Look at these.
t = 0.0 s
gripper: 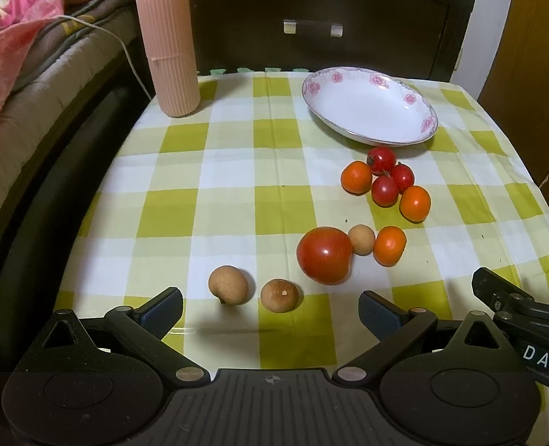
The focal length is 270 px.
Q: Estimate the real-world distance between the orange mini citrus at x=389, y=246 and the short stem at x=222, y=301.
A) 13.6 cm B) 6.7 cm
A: A
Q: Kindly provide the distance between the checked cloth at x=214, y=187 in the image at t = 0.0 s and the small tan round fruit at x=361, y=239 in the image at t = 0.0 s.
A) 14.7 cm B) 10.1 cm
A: A
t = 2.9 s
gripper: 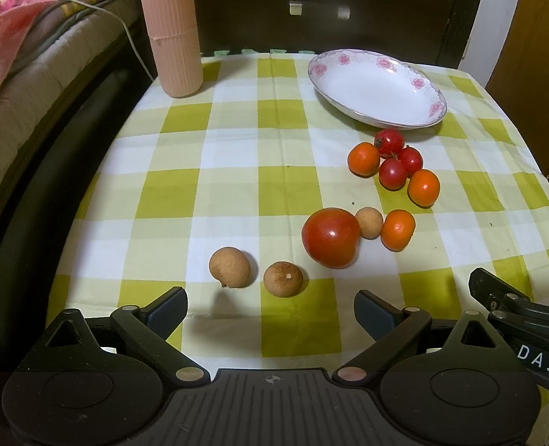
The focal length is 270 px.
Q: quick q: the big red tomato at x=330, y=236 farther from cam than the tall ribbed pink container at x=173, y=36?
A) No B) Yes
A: A
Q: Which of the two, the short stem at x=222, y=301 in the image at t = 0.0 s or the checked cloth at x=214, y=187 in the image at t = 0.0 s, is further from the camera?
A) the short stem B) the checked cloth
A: B
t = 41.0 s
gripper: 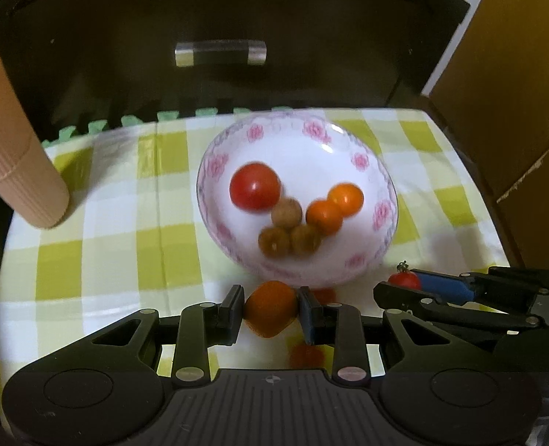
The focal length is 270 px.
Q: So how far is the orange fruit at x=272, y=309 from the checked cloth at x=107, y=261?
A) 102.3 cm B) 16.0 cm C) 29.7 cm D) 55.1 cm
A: B
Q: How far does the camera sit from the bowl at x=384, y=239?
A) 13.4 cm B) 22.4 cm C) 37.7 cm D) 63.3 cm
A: B
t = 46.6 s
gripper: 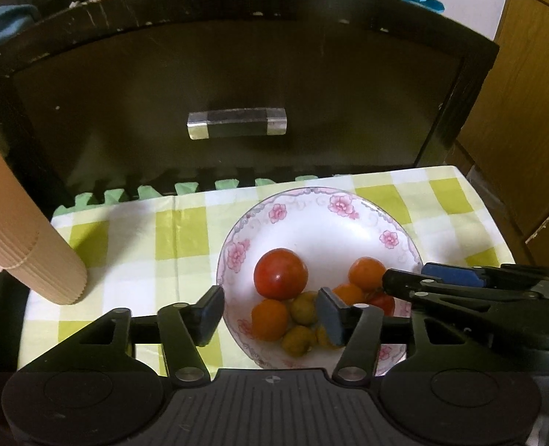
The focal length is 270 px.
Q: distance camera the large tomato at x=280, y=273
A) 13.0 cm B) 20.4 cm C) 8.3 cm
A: B
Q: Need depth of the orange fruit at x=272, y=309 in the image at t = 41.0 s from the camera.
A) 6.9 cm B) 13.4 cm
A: B
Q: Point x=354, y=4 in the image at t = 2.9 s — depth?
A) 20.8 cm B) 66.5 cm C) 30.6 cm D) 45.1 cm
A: C
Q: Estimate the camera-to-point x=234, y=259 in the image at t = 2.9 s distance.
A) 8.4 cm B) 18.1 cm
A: B
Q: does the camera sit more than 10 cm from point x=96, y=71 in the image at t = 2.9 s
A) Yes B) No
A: A
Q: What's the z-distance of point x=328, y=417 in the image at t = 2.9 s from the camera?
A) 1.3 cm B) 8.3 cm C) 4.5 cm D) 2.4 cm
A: C
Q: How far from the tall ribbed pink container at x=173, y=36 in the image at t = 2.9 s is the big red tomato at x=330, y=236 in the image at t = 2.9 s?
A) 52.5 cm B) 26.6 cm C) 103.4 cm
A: B
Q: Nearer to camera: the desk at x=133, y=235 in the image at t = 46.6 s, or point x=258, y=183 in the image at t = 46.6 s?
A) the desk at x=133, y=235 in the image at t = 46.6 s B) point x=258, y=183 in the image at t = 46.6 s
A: A
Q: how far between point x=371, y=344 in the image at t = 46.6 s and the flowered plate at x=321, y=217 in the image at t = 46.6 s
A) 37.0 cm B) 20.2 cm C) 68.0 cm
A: B
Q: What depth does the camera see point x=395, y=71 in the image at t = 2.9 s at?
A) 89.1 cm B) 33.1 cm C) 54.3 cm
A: B
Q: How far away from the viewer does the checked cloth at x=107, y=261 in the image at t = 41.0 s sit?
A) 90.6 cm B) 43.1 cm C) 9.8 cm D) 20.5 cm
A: D
